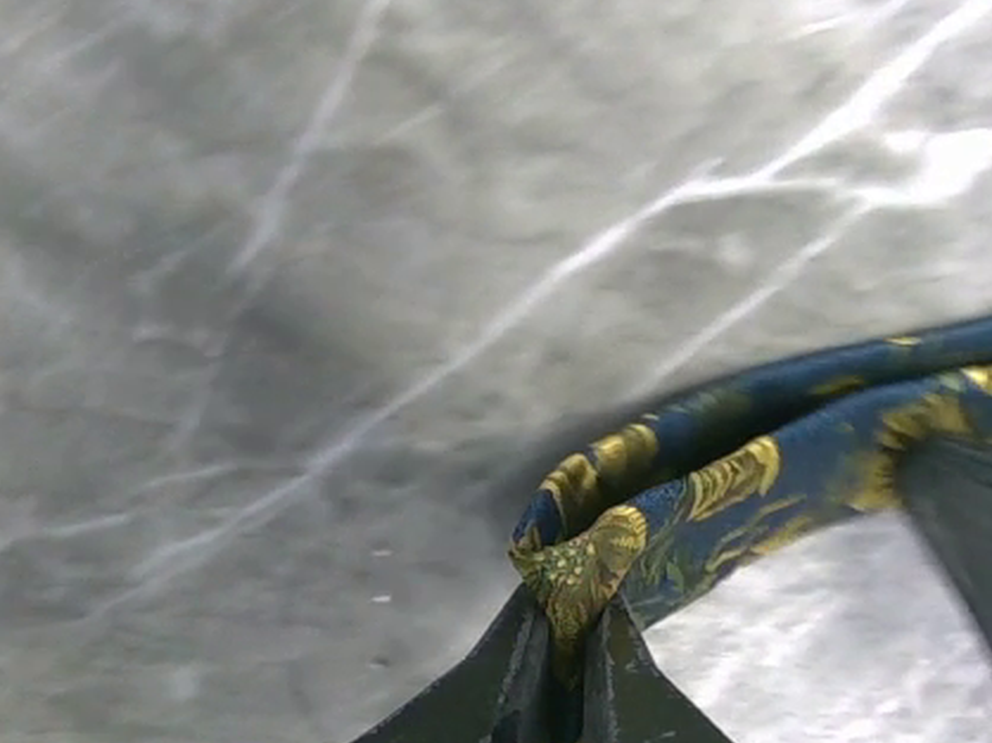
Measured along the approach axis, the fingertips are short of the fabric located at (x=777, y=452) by 0.035 metres.
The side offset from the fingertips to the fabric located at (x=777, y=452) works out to 0.036 metres right.
